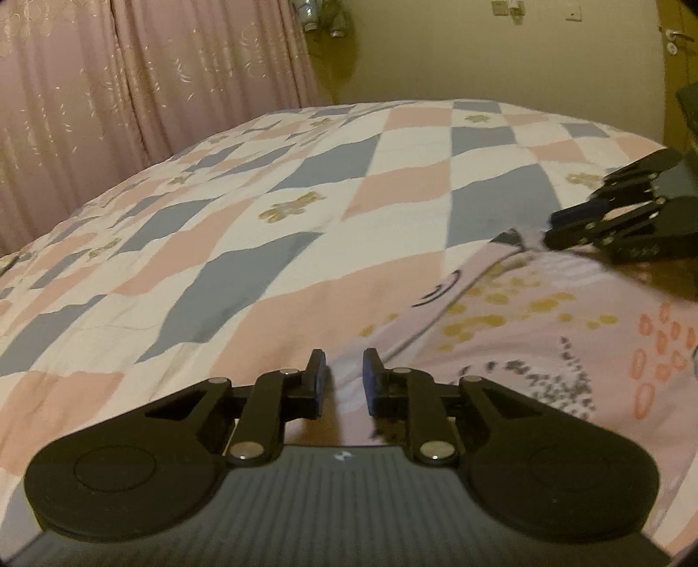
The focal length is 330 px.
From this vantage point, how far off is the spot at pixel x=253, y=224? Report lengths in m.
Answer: 0.358 meters
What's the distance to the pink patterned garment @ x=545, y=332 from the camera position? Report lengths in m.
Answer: 0.139 meters
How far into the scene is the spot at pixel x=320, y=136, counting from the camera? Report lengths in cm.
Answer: 63.6 centimeters
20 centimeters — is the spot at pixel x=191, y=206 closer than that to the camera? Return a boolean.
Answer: false
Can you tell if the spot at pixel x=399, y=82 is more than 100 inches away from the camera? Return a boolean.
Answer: false
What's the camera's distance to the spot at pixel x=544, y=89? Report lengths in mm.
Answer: 1186 millimeters
